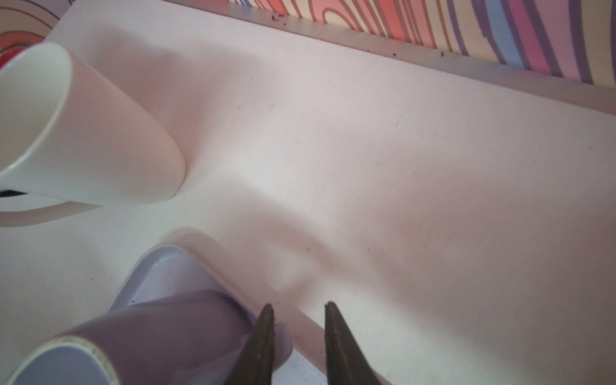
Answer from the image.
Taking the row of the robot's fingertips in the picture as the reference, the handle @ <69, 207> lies above it.
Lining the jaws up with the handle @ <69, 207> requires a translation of 17.6 centimetres left and 0.1 centimetres up.
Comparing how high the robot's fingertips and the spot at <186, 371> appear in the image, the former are higher.
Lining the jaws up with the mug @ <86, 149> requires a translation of 11.6 centimetres left and 5.3 centimetres up.
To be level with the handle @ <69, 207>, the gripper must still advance 8.7 centimetres.
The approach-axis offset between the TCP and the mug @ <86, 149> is 5.8 centimetres.
